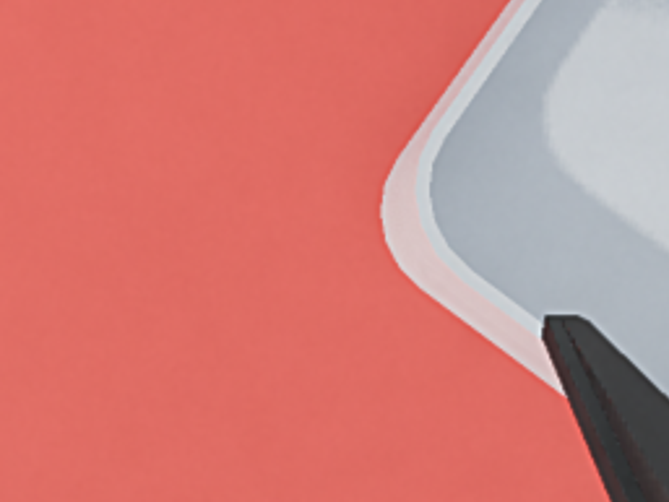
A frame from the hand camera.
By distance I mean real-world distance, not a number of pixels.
From the spot at (355, 9) to the spot at (626, 271) it is thirteen centimetres.
Relative to the camera, the spot at (209, 32) sits at a depth of twenty-five centimetres.
The spot at (259, 170) is at a depth of twenty-five centimetres.
The range from the camera to the spot at (217, 27) is twenty-five centimetres.
The camera is separated from the spot at (355, 9) by twenty-six centimetres.
Relative to the camera, the spot at (626, 271) sits at a depth of twenty-seven centimetres.
A string stretched from the spot at (191, 204) to the spot at (217, 27) would measure six centimetres.
The camera sees the spot at (191, 204) at a depth of twenty-four centimetres.
